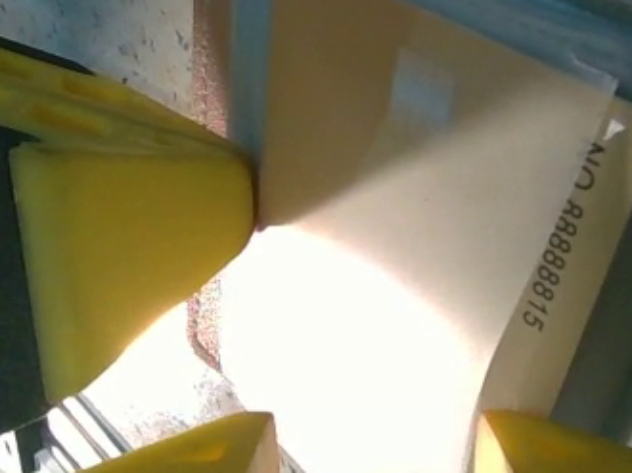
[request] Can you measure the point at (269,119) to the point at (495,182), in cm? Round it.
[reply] about 4cm
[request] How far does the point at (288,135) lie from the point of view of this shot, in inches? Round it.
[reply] about 4in
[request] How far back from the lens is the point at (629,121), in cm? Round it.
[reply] about 7cm
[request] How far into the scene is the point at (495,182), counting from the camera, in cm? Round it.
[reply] about 8cm
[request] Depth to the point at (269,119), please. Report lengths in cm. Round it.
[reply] about 11cm
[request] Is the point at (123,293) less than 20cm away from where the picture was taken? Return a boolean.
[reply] true
